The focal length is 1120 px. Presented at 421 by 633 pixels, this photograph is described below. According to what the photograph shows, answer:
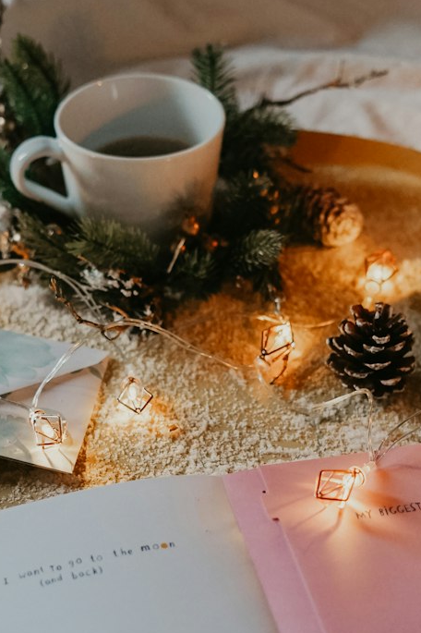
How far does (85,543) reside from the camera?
24.5 inches

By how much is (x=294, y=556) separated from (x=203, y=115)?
342mm

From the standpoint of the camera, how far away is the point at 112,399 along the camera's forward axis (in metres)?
0.73

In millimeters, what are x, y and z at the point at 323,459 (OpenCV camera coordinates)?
(68, 86, 665)

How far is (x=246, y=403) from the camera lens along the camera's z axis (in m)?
0.72

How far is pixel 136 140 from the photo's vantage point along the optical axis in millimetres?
832

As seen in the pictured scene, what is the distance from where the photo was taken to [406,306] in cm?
80

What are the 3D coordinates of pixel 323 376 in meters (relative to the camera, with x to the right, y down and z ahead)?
(0.08, 0.04, 0.74)

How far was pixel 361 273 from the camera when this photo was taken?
83 cm

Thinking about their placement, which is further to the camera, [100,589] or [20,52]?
[20,52]

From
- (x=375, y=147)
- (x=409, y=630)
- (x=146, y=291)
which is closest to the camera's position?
(x=409, y=630)

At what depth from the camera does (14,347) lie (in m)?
0.75

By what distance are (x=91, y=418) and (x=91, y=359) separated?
5cm

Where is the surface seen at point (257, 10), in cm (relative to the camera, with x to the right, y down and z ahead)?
(5, -29, 109)

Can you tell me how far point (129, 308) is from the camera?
30.6 inches

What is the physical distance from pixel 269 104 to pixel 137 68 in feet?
0.66

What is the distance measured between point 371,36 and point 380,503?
0.59m

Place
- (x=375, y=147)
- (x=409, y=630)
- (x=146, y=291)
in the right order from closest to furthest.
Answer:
1. (x=409, y=630)
2. (x=146, y=291)
3. (x=375, y=147)

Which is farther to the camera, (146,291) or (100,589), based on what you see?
(146,291)

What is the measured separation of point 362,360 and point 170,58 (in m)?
0.48

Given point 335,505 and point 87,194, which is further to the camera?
point 87,194

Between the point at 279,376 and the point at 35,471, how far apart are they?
0.17 m

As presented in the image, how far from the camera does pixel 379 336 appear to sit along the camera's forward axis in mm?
702
